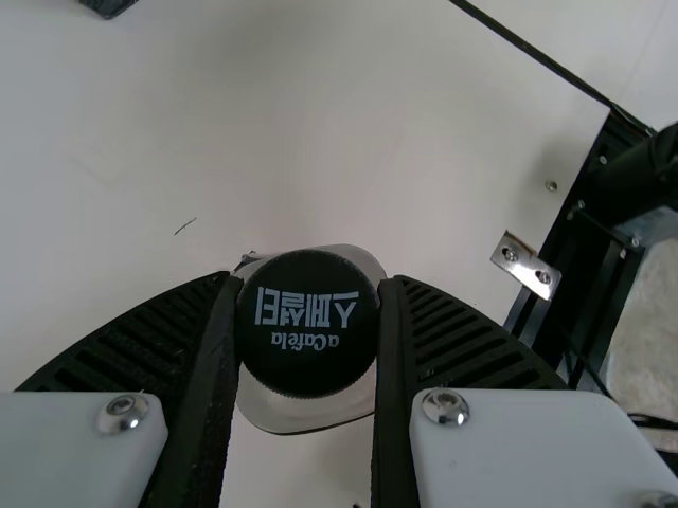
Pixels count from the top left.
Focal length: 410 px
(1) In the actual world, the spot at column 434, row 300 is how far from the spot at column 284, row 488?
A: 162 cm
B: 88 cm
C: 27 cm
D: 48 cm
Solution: C
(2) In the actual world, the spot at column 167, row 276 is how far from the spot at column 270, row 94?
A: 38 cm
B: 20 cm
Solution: B
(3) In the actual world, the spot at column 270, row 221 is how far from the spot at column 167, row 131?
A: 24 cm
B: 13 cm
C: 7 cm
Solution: B
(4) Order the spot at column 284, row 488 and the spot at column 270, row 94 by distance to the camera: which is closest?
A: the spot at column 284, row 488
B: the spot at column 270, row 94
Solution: A
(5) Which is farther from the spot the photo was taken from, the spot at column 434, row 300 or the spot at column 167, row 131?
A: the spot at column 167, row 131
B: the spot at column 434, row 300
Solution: A
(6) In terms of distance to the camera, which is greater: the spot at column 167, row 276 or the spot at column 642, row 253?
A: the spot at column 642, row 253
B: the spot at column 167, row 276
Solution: A
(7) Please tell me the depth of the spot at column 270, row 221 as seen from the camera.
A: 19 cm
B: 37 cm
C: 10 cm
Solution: B
